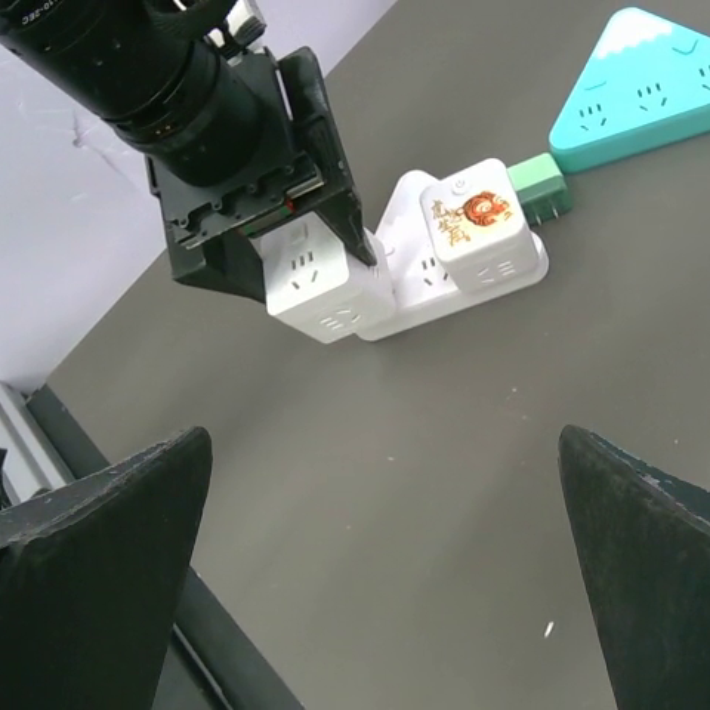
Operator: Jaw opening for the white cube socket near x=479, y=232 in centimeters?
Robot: 5.5 cm
